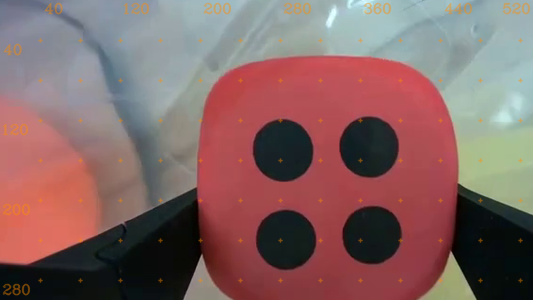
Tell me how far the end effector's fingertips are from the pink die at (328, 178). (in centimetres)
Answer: 3.2
